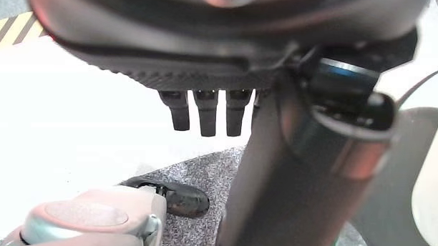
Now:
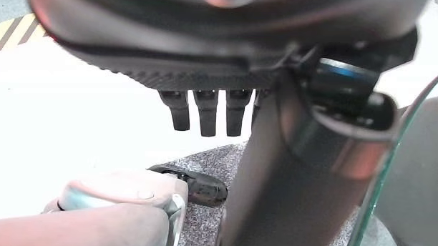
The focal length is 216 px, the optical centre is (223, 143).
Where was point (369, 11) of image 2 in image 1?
on the gripper
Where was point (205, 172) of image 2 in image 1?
[185, 183]
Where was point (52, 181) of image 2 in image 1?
[23, 198]
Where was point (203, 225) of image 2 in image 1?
[185, 237]
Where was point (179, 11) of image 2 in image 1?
on the gripper
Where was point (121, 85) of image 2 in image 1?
[96, 94]
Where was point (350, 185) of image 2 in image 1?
on the gripper
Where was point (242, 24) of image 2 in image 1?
on the gripper
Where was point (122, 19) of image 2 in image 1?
on the gripper
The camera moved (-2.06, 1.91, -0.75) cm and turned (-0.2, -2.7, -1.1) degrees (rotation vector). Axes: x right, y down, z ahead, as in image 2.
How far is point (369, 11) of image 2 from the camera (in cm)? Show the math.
Match in image 1: it moves with the camera, so can't triangulate
Estimated depth ~ 4.4 cm
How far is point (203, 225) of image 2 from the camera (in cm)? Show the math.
Match in image 1: (185, 237)
Lens distortion: small
Without the rotation = (185, 237) rotated by (0.2, 2.7, 1.1) degrees = (194, 235)
Disparity in y = 235 - 225 = 10 px
Pixels from centre = 235 - 143 = 92 px
Depth = (focal length * move down - pixels from centre * move ahead) / disparity = (216 * 1.91 - 92 * (-0.75)) / 10 = (412.56 - (-69)) / 10 = 481.56 / 10 = 48.2 cm
